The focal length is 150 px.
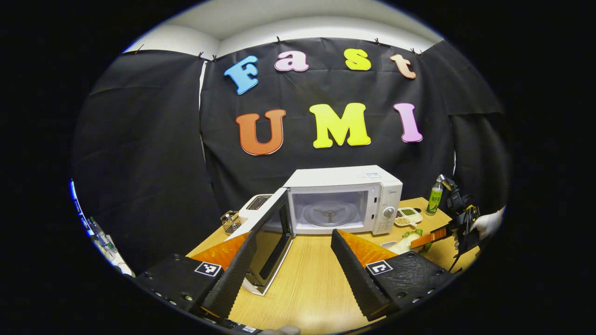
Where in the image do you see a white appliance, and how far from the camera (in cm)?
(257,202), 55.6 cm

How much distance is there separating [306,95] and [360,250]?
0.88 metres

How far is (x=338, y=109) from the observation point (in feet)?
2.52

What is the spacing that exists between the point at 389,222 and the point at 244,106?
987mm

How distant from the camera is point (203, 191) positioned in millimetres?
793

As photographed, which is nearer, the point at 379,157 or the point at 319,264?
the point at 319,264

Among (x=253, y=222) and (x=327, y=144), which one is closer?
(x=253, y=222)

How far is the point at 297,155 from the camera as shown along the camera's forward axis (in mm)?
821

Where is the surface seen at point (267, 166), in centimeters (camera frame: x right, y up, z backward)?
(-16.6, 2.2, -83.0)

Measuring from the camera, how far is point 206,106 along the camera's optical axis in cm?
77.1

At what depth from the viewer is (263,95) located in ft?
2.54

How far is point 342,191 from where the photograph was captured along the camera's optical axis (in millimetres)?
438

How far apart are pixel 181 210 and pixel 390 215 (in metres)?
1.01

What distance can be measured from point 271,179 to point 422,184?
0.98 metres

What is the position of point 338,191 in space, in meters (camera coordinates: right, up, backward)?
(0.129, -0.074, -0.439)

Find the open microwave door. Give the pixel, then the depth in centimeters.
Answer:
[272, 237], 35.6 centimeters

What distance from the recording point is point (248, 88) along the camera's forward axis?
30.14 inches

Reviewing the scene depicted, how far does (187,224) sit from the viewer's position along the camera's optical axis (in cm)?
66.5

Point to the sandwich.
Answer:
(409, 240)

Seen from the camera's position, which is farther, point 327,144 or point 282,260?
point 327,144

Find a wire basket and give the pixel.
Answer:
(230, 222)
